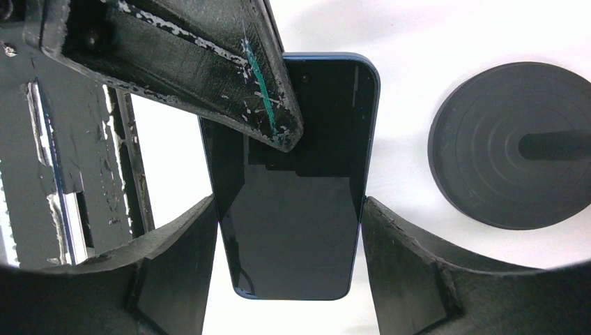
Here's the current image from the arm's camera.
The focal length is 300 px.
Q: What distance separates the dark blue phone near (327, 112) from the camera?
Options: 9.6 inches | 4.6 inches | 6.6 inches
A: 4.6 inches
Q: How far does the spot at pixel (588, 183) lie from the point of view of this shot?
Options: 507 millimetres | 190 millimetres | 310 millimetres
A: 190 millimetres
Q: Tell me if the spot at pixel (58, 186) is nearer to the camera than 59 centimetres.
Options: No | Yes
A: Yes
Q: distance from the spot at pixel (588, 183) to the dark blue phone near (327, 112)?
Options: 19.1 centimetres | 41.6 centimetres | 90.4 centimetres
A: 19.1 centimetres
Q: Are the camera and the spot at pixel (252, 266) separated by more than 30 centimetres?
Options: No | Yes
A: No
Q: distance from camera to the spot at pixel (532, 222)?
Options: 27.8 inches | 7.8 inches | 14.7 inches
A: 7.8 inches
